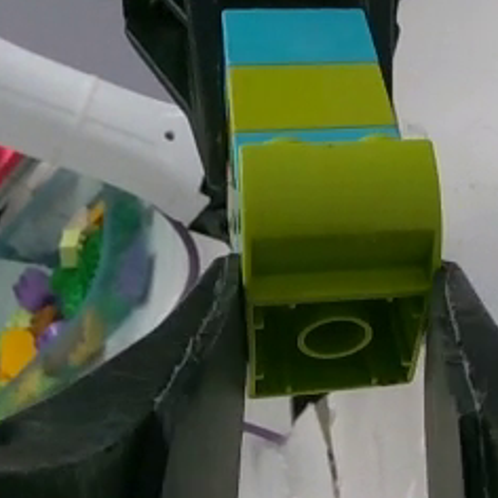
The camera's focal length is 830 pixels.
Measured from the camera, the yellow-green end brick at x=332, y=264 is 13 cm away.
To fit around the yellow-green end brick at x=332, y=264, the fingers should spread 3 cm.
